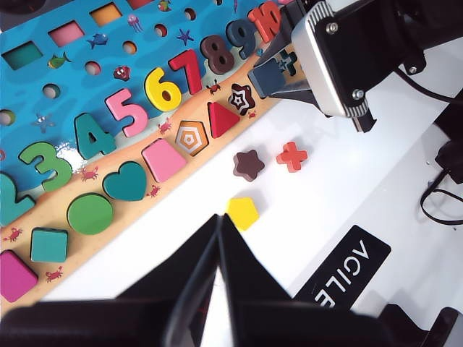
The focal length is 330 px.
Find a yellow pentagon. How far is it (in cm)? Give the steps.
Pixel: (242, 211)
Endpoints: (233, 198), (252, 224)
Apparent size = √((252 - 233)² + (224 - 198)²) = 32 px
True size ≈ 3.0 cm
Distance = focal length × true size / apparent size = 330 × 3.0 / 32 = 30.9 cm
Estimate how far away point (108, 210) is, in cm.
25.9
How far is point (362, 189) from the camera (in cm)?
38.7
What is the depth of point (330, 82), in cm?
21.4
